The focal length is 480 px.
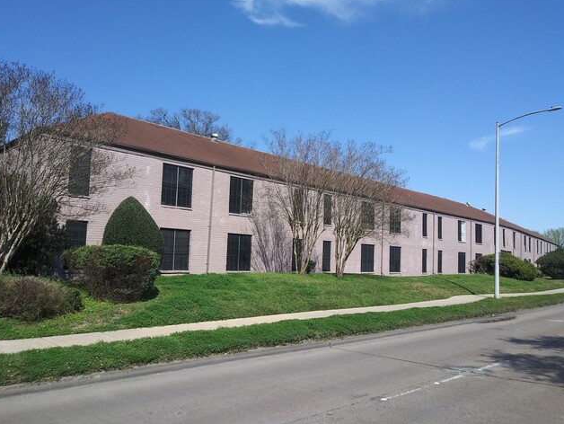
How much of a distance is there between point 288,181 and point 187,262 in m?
6.11

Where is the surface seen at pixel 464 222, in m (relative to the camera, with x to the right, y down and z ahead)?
(17.59, 0.99, 46.03)

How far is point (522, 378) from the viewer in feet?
26.2

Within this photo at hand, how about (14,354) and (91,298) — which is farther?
(91,298)

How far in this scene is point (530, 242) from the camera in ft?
216

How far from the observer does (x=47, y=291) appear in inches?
432

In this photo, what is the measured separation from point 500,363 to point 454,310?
28.7 ft

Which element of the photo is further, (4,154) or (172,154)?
(172,154)

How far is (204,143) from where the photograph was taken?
91.2 feet

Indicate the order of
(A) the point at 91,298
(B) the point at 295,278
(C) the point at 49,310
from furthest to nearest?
(B) the point at 295,278 > (A) the point at 91,298 > (C) the point at 49,310

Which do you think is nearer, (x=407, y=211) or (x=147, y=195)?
(x=147, y=195)

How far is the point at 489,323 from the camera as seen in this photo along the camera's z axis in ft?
52.8

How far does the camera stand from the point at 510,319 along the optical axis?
57.5ft

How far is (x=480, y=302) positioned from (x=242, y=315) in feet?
39.8

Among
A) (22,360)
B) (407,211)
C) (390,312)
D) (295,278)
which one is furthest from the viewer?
(407,211)

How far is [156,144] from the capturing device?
892 inches

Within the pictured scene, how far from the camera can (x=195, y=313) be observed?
13.0 metres

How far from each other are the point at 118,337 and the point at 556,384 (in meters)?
8.22

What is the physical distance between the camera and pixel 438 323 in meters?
15.4

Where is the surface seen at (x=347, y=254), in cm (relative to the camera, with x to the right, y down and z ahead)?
(323, 212, 2377)

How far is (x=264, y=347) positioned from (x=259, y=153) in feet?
64.4

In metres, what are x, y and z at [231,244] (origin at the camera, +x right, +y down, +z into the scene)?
(-2.60, 1.68, 24.52)

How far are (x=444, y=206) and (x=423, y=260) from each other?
7.79m
